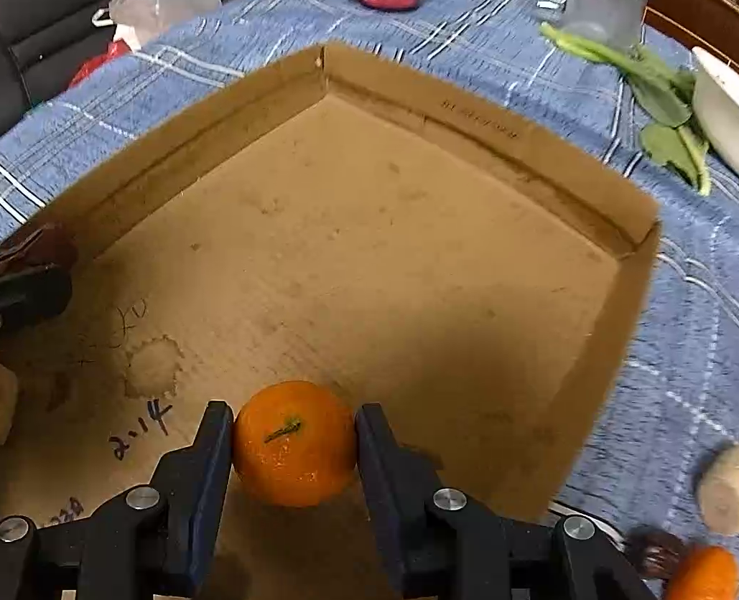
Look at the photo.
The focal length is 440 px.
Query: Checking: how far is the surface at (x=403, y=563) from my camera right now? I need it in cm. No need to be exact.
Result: That's 6 centimeters.
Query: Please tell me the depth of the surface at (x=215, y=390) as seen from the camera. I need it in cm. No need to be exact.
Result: Close to 15 centimeters.
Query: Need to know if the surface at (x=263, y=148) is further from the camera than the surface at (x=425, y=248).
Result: yes
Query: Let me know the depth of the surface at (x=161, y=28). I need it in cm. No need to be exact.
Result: Roughly 56 centimeters.
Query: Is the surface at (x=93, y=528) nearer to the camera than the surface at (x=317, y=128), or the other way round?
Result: Going with the surface at (x=93, y=528).
